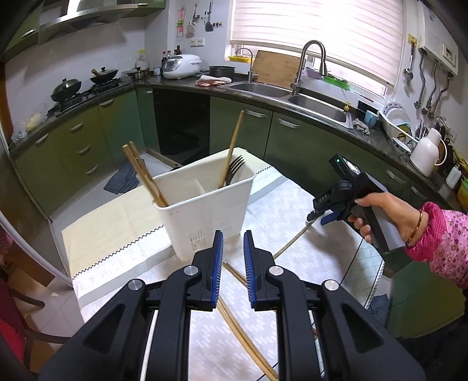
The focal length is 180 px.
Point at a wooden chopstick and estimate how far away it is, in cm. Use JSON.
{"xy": [223, 180], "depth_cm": 29.6}
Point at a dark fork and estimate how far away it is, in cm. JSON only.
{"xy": [237, 161], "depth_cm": 27.8}
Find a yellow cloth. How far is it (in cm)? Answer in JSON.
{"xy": [127, 217], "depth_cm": 36.7}
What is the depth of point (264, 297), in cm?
6.7
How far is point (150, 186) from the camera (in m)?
0.192
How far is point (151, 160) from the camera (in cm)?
175.4
